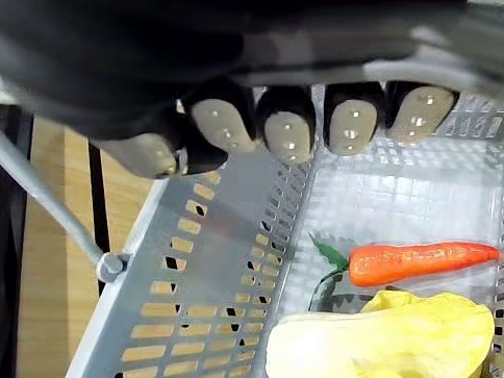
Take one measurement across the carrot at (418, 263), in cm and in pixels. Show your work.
Actual size ≈ 12.5 cm
Endpoints: (349, 266), (488, 261)
Apparent size = √((488 − 349)² + (266 − 261)²) = 139 px
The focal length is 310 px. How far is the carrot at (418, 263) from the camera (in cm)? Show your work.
Depth = focal length × actual size ÷ apparent size = 310 × 12.5 ÷ 139 = 27.9 cm
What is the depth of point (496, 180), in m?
0.32
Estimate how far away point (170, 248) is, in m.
0.22
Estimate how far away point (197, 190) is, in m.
0.22
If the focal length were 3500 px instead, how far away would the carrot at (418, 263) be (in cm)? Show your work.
Depth = focal length × actual size ÷ apparent size = 3500 × 12.5 ÷ 139 = 314.7 cm
